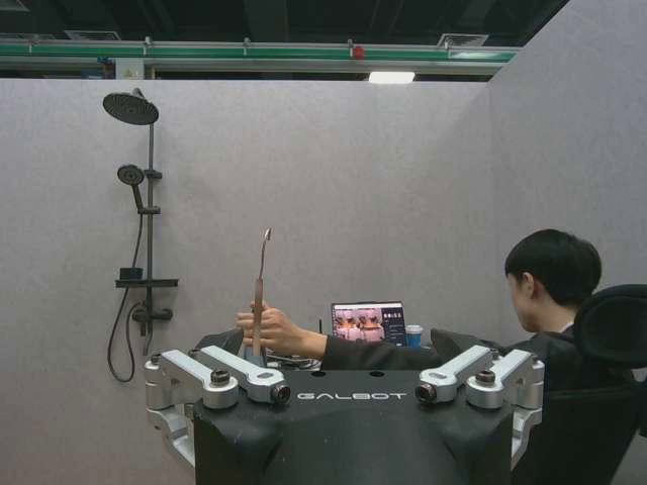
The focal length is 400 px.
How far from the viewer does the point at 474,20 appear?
4139 millimetres

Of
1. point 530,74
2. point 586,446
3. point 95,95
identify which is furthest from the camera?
point 95,95

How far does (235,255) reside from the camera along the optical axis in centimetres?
206.5

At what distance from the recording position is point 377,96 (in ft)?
7.095

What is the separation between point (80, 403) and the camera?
1974 mm

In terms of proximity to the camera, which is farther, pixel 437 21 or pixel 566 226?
pixel 437 21

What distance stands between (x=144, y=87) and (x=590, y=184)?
6.976 ft

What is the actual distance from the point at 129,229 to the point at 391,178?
140.4 cm

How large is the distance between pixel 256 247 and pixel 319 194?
17.18 inches

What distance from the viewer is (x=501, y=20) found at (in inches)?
193.50

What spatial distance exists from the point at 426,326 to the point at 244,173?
1261 mm

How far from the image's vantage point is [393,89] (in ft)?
6.952

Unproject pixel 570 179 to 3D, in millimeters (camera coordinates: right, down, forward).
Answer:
(999, -261, 1559)

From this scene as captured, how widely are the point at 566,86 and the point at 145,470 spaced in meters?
2.606

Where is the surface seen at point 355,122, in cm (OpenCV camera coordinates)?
(19.7, -66.5, 214.6)

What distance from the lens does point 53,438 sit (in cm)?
195.7

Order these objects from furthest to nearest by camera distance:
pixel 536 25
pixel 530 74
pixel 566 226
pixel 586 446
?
pixel 536 25, pixel 530 74, pixel 566 226, pixel 586 446

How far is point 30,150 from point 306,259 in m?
1.542

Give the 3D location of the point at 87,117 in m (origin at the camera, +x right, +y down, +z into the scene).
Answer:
(-1.217, -0.670, 2.063)

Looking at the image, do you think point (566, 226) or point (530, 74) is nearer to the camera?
point (566, 226)

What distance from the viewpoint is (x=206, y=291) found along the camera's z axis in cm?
204.5

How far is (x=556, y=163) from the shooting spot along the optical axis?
1.641 m

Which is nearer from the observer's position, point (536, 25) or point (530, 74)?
point (530, 74)
